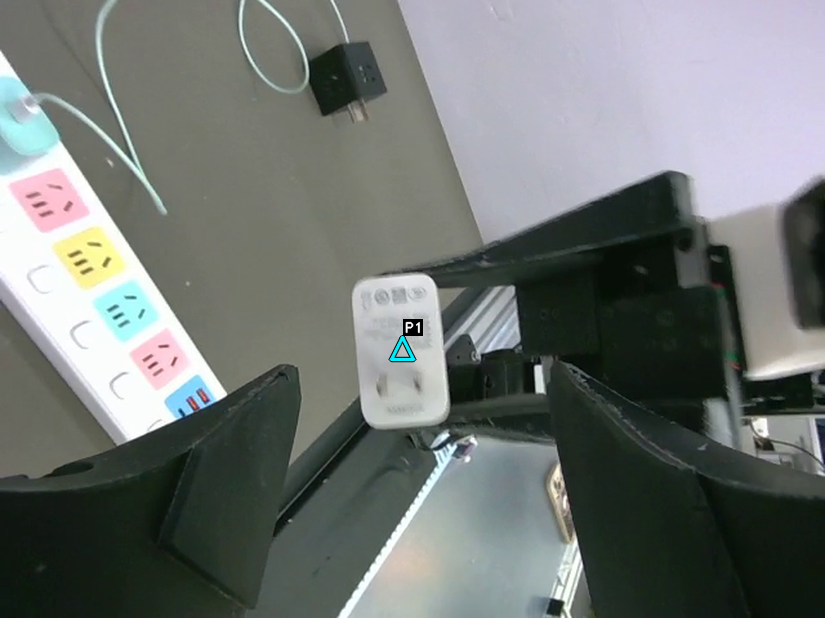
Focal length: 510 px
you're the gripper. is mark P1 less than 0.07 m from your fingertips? yep
